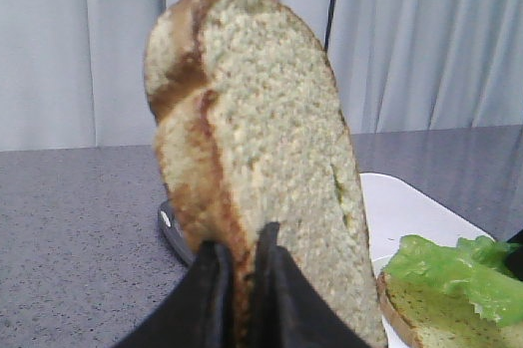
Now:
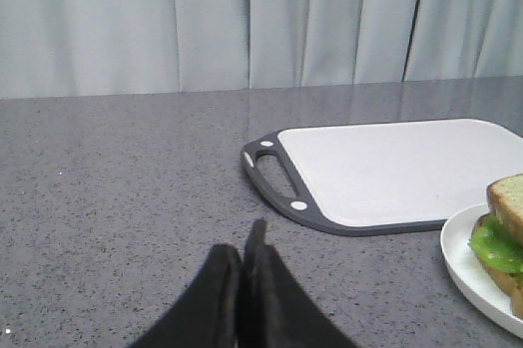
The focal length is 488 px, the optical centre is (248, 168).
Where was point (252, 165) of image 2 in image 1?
[168, 224]
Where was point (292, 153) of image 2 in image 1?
hidden
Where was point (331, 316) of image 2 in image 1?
out of view
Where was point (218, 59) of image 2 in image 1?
[135, 114]
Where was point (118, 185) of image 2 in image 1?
[25, 251]
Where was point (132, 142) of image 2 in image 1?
[42, 201]
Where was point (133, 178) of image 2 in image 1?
[42, 242]
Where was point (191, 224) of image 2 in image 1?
[104, 290]
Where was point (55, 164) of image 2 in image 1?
out of view
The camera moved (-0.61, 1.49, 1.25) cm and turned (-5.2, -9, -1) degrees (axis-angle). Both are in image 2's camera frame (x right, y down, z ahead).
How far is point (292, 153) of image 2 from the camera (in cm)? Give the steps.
Same point in image 1: hidden, so can't triangulate
Estimated depth: about 58.1 cm
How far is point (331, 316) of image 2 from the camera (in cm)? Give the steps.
Same point in image 1: out of view, so can't triangulate
Estimated depth: about 34.4 cm
